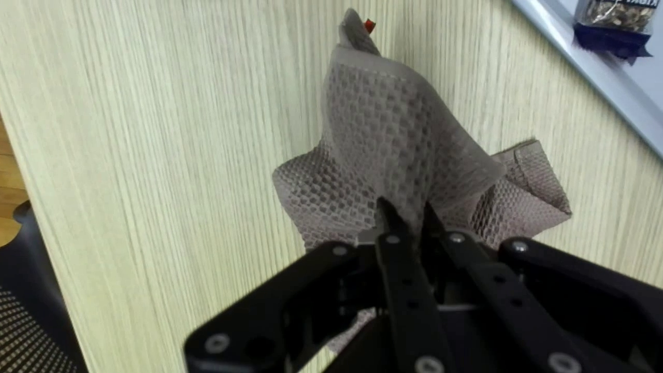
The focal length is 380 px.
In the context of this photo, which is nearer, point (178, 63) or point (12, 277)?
point (178, 63)

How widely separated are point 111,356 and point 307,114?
0.34 m

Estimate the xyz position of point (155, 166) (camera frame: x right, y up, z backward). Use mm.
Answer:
(-151, 14, -318)

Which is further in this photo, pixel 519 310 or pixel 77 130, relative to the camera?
pixel 77 130

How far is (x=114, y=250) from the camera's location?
0.36 metres

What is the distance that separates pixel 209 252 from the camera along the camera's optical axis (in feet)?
1.11

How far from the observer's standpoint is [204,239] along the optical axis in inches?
13.21

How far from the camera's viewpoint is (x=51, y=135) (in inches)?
12.79

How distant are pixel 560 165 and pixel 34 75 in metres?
0.41

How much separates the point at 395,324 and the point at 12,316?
88.3 cm

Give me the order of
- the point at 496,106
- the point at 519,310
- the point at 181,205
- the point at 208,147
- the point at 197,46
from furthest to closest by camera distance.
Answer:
the point at 181,205 > the point at 208,147 > the point at 197,46 > the point at 496,106 > the point at 519,310

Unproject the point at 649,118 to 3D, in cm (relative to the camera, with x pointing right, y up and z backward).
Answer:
(19.2, 3.9, -23.1)

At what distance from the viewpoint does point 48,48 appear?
0.30 m

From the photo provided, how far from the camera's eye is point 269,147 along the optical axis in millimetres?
296

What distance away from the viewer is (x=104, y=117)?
311 mm

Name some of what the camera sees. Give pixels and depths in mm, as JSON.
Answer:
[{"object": "whole bar", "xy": [619, 20], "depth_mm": 215}, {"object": "cloth", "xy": [380, 114], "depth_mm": 152}]

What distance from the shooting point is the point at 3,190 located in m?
1.27

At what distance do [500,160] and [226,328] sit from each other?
0.760ft
